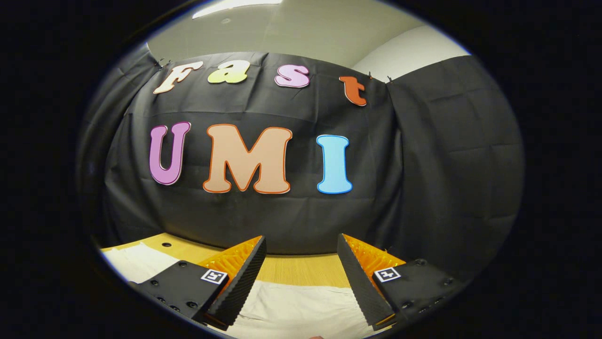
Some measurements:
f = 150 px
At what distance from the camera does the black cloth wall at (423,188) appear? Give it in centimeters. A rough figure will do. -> 63 centimeters
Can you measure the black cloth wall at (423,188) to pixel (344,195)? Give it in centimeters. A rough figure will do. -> 48 centimeters
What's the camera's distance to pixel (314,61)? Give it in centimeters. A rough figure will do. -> 69 centimeters
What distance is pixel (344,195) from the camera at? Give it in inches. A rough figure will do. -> 25 inches
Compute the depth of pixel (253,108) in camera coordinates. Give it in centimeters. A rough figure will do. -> 55 centimeters
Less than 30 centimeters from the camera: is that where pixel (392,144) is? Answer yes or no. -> No
